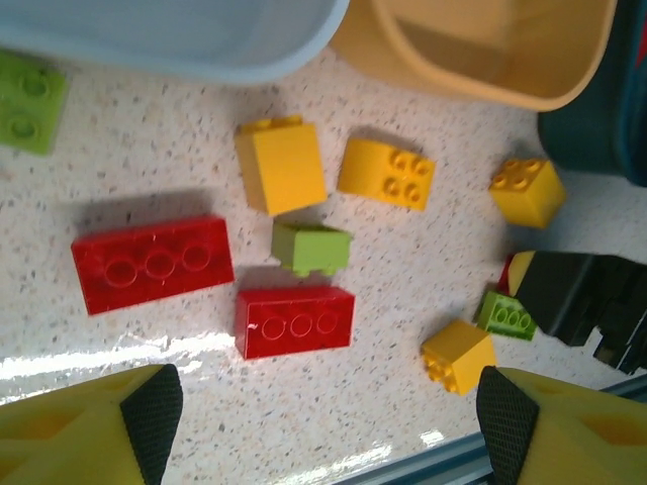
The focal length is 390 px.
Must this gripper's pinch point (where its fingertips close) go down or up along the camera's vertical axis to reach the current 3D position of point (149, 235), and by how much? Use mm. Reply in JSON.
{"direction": "up", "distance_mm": 37}

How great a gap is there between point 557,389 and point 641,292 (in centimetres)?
19.5

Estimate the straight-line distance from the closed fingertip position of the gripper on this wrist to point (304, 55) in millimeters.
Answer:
113

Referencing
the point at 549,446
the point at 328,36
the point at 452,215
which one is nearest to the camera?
the point at 549,446

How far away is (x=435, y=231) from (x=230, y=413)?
0.176 metres

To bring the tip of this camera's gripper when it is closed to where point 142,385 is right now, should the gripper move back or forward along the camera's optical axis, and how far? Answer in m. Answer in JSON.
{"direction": "back", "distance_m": 0.017}

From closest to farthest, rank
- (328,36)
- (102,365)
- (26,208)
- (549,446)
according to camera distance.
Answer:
(549,446) < (328,36) < (26,208) < (102,365)

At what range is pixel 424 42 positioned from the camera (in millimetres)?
237

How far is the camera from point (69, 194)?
171 millimetres

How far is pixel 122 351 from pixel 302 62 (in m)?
0.160

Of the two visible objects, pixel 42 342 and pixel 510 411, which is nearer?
pixel 510 411

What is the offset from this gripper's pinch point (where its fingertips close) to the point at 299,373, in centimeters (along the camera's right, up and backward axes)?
(-1.6, -4.8, -15.2)

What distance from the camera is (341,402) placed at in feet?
0.872

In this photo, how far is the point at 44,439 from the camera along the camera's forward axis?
0.200 feet

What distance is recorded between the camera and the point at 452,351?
275 mm

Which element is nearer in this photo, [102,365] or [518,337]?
[102,365]

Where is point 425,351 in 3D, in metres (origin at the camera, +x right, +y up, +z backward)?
(0.074, -0.080, -0.287)

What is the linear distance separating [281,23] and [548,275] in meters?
0.222

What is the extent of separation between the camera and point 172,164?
0.189 meters

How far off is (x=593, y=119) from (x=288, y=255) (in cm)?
22.2

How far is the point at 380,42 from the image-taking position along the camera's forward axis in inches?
6.55

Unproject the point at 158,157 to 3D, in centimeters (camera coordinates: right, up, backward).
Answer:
(-7.8, 4.0, -18.5)

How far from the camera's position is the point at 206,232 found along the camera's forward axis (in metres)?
0.181

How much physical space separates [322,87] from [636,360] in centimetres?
24.6

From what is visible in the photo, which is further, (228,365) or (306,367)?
(306,367)

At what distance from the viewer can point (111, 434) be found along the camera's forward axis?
65 millimetres

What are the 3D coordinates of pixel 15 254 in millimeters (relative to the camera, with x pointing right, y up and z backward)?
(-132, -5, -167)
